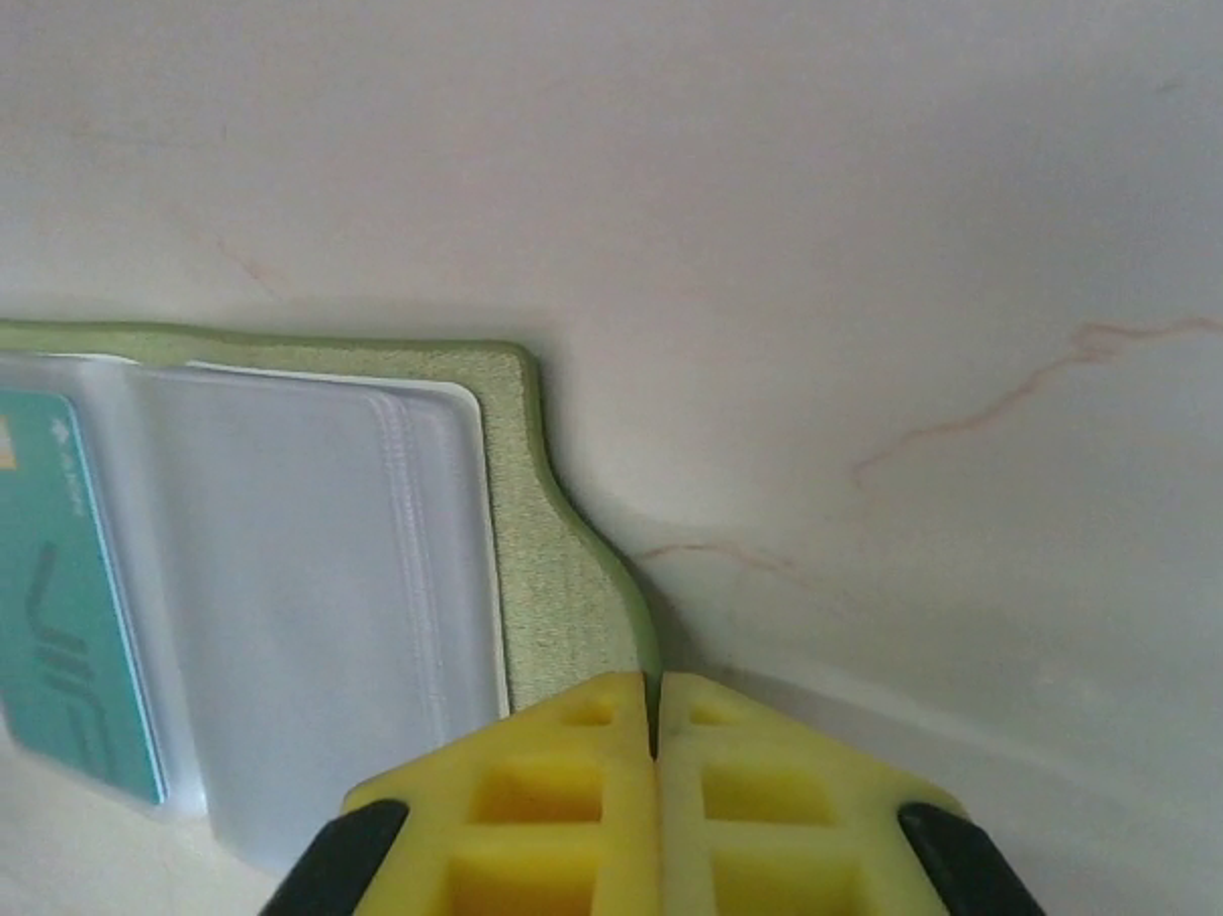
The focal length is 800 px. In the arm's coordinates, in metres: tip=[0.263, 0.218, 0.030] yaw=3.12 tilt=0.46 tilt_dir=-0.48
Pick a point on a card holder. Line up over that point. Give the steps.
Card holder: pixel (304, 546)
Where the gripper would land: (707, 641)
Offset right in the picture ≈ -0.071 m
Offset up in the picture ≈ 0.002 m
Picture right, in the arm's axes = (cos(yaw), sin(yaw)) = (cos(3.12), sin(3.12)) = (-1.000, 0.022)
Picture up, in the arm's axes = (-sin(yaw), cos(yaw)) = (-0.022, -1.000)
Move = offset right × picture right + offset up × picture up = -0.071 × (-1.000, 0.022) + 0.002 × (-0.022, -1.000) = (0.071, -0.004) m
Goal = tip + move = (0.263, 0.218) + (0.071, -0.004) = (0.334, 0.214) m
Length of the move = √(0.071² + (-0.004)²) = 0.071 m
Lined up before moving (within 0.02 m)? 0.071 ≥ 0.02, so no
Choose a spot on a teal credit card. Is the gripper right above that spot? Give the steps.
Teal credit card: pixel (69, 678)
Where the gripper would land: (707, 641)
Offset right in the picture ≈ -0.150 m
Offset up in the picture ≈ -0.044 m
Picture right, in the arm's axes = (cos(yaw), sin(yaw)) = (cos(3.12), sin(3.12)) = (-1.000, 0.022)
Picture up, in the arm's axes = (-sin(yaw), cos(yaw)) = (-0.022, -1.000)
Move = offset right × picture right + offset up × picture up = -0.150 × (-1.000, 0.022) + (-0.044) × (-0.022, -1.000) = (0.151, 0.041) m
Goal = tip + move = (0.263, 0.218) + (0.151, 0.041) = (0.414, 0.259) m
Length of the move = √(0.151² + 0.041²) = 0.156 m
Lined up (within 0.02 m)? 0.156 ≥ 0.02, so no
